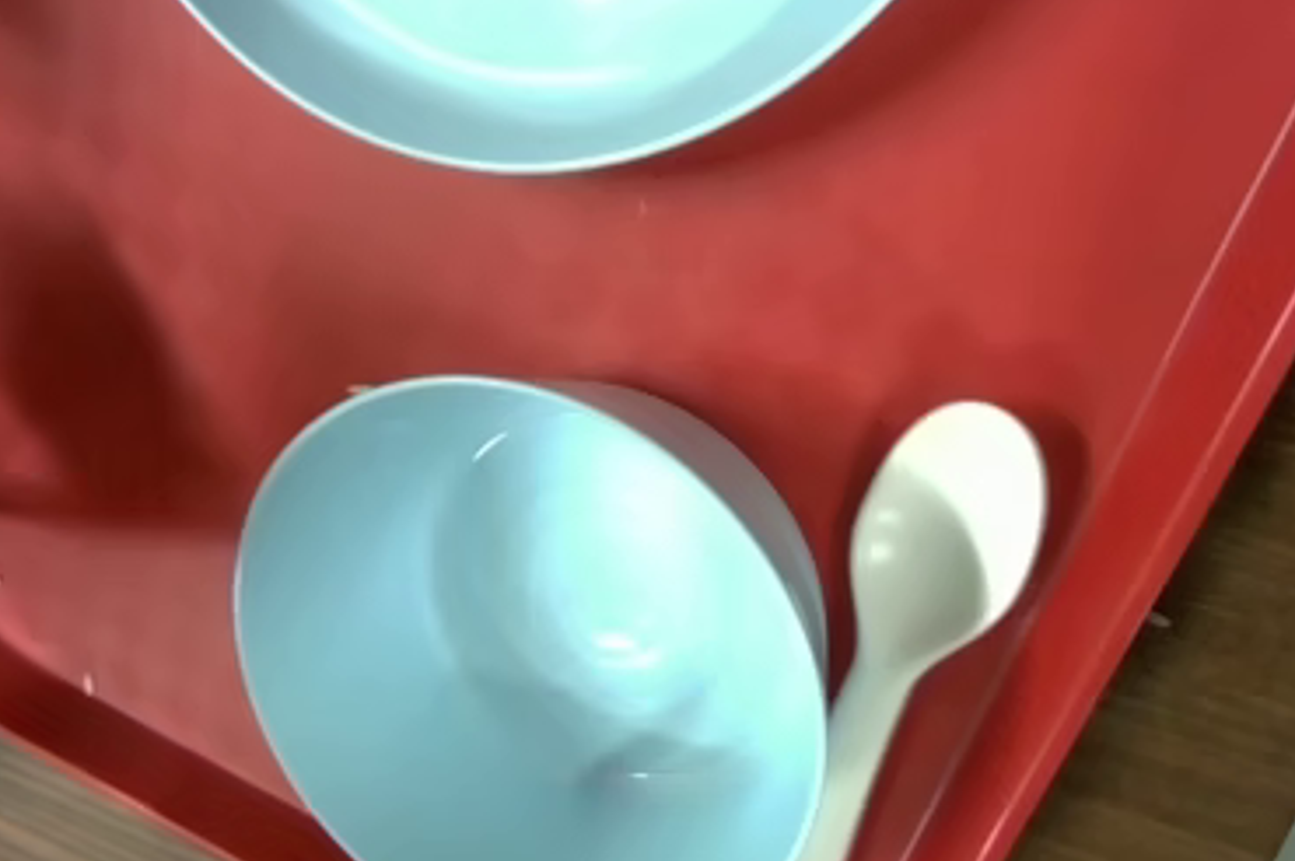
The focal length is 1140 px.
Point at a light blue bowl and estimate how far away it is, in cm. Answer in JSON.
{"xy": [530, 600], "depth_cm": 25.0}
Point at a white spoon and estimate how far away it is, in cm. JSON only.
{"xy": [950, 519], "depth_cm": 20.8}
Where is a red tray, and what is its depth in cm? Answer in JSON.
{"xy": [1034, 215], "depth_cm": 19.3}
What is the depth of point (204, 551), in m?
0.279
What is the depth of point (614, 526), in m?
0.237
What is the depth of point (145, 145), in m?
0.243
